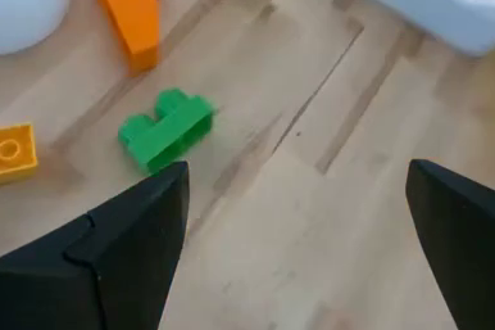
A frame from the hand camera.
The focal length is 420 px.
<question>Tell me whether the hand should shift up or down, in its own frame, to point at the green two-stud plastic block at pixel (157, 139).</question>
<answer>down</answer>
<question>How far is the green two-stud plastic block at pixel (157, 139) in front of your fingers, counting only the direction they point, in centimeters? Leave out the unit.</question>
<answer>16.2</answer>
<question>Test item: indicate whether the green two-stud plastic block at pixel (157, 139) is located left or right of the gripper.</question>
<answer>left</answer>
